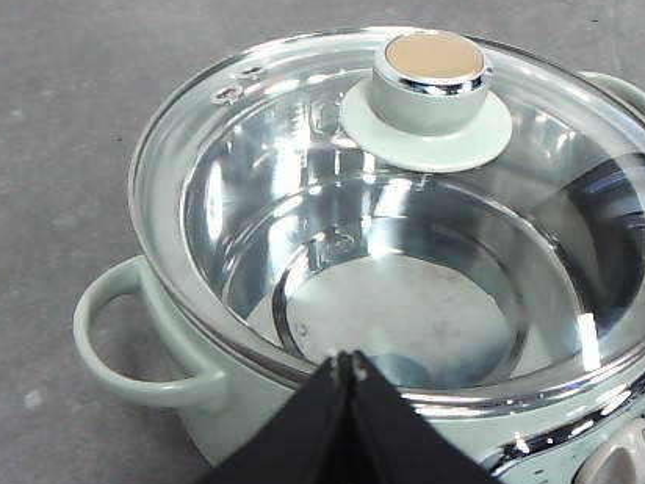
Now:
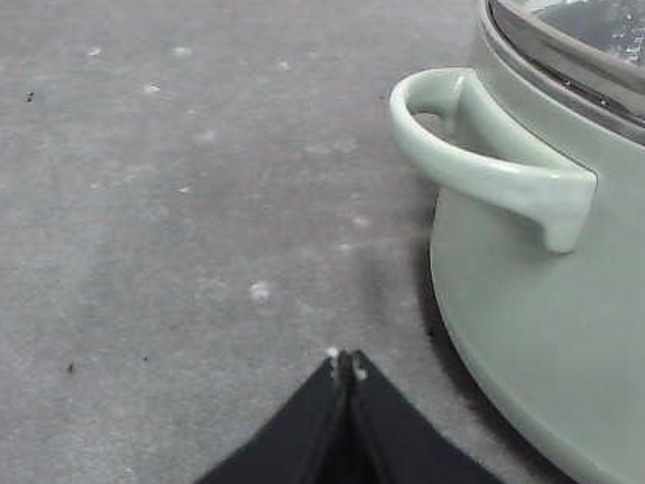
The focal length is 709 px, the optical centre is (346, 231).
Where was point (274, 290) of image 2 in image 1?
[46, 395]
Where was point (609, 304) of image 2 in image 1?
hidden
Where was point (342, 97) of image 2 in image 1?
[81, 148]
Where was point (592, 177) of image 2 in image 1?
[224, 374]
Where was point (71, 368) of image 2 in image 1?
out of view
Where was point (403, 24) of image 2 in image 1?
[132, 32]
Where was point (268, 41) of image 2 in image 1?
out of view
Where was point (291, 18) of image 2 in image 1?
[17, 43]
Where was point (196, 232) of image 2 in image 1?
out of view
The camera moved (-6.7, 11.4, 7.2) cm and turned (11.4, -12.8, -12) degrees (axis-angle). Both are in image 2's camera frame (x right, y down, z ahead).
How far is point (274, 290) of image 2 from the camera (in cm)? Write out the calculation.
In image 1: (46, 395)
Lens distortion: small
With the camera's turn undone = (46, 395) rotated by (-11.4, 12.8, 12) degrees = (166, 483)
Disparity in y = 483 - 290 = 193 px
Pixels from centre = 483 - 231 = 252 px
Depth = (focal length × move down - pixels from centre × move ahead) / disparity = (709 × 11.4 - 252 × 7.2) / 193 = (8082.6 - 1814.4) / 193 = 6268.2 / 193 = 32.5 cm
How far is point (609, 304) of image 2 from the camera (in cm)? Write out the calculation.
In image 1: hidden, so can't triangulate
Depth by eye ≈ 19.2 cm
